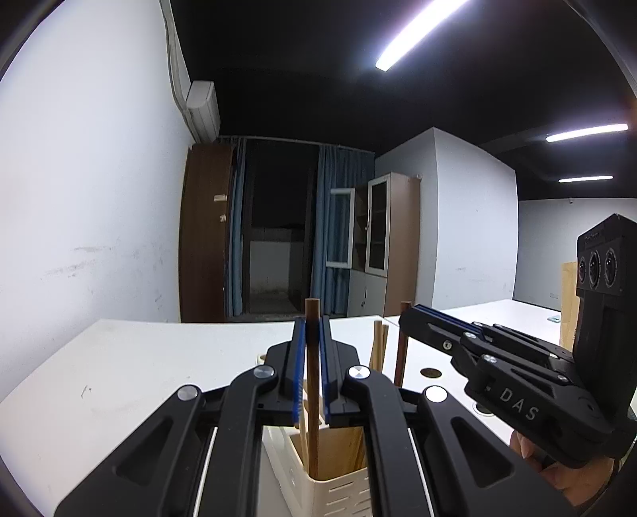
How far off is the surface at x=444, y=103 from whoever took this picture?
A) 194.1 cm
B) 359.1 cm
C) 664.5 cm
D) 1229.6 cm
A) 194.1 cm
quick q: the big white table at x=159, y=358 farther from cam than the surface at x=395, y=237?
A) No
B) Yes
A) No
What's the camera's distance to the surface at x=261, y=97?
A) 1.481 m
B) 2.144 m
B) 2.144 m
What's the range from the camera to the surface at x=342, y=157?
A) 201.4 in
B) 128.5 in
B) 128.5 in
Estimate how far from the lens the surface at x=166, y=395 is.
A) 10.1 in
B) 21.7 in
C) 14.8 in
C) 14.8 in
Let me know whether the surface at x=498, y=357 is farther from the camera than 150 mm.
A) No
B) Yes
A) No
